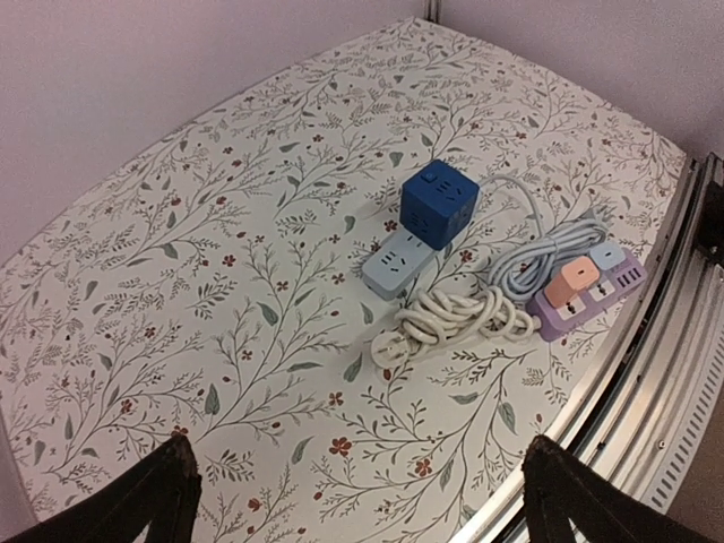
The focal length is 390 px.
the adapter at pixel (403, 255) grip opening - 0.047 m.
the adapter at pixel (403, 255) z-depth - 0.402 m.
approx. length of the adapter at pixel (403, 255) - 0.073 m.
